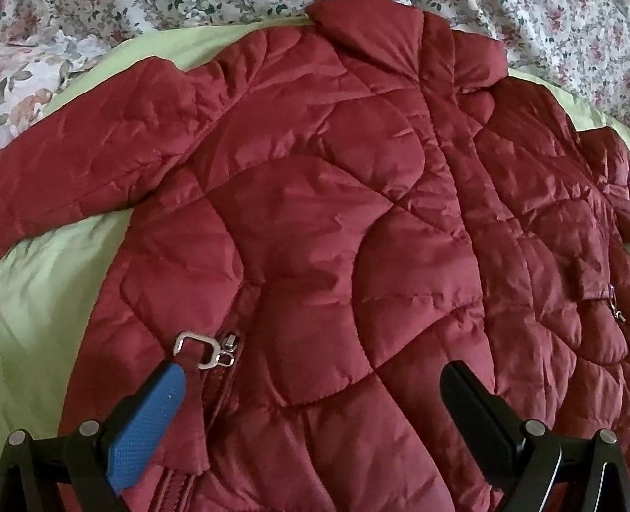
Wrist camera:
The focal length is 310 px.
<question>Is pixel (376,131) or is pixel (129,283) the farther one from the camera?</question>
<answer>pixel (376,131)</answer>
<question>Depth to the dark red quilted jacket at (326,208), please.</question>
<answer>~17.9 cm</answer>
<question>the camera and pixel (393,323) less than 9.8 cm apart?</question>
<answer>nope</answer>
